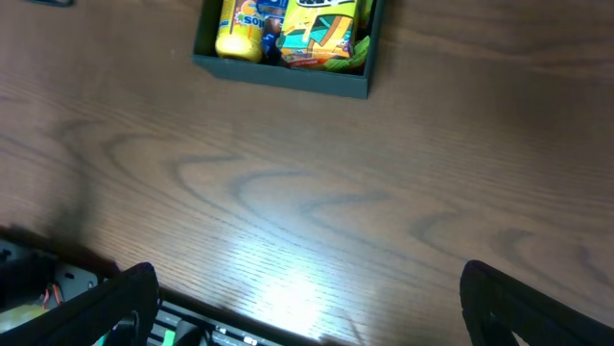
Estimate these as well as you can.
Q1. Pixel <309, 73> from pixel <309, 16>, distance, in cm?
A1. Roughly 5.7 cm

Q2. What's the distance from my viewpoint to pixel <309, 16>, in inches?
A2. Roughly 12.6 in

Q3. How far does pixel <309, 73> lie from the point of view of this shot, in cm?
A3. Roughly 32.5 cm

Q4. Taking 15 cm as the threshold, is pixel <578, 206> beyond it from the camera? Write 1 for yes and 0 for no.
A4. 1

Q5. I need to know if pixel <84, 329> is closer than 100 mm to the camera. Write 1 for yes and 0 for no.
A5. 1

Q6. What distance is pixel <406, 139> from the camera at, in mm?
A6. Roughly 376 mm

